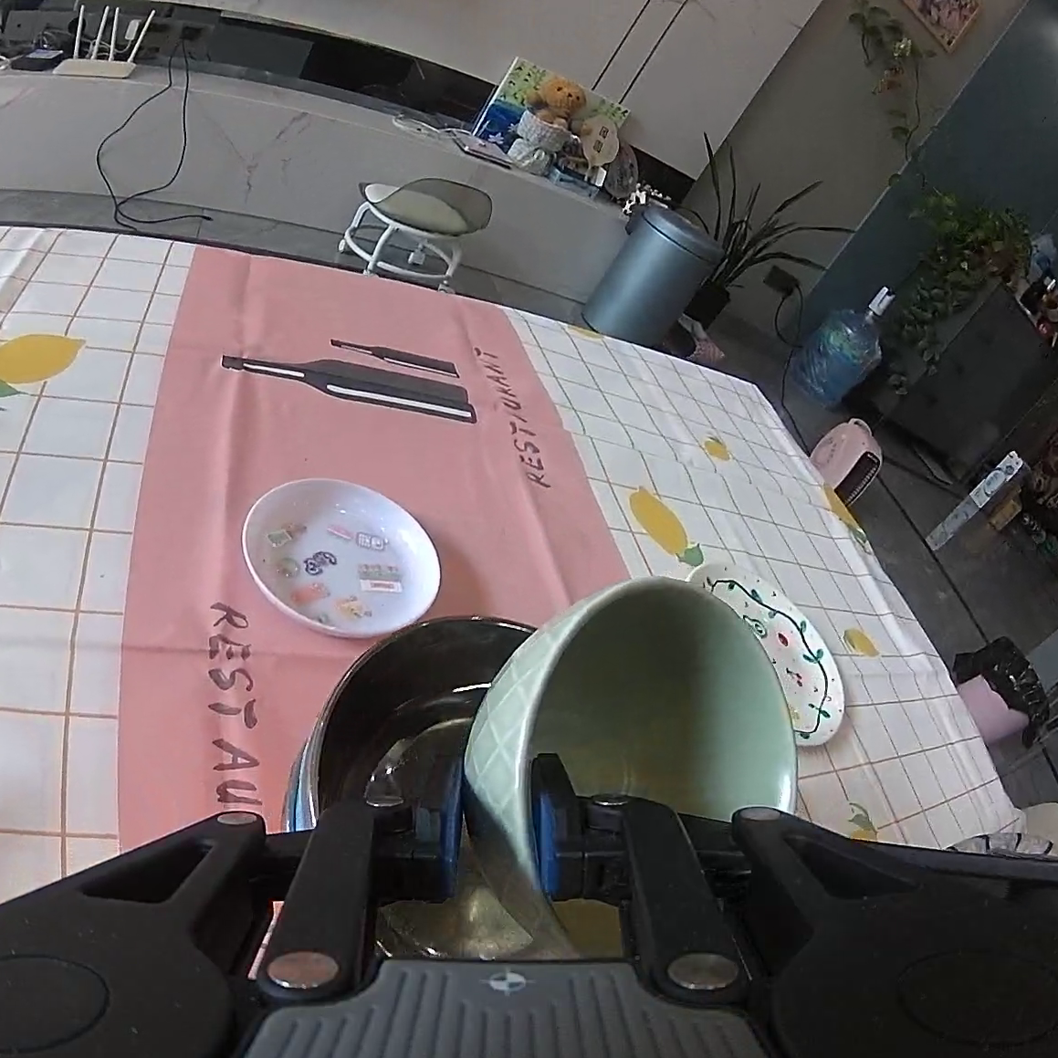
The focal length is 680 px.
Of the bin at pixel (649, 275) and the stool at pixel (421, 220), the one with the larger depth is the bin.
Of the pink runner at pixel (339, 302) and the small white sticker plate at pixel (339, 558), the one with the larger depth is the pink runner.
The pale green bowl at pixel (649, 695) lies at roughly 18.5 cm from the camera.
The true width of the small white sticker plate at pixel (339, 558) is 9.9 cm.
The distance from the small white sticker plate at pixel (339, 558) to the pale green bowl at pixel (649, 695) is 19.5 cm.
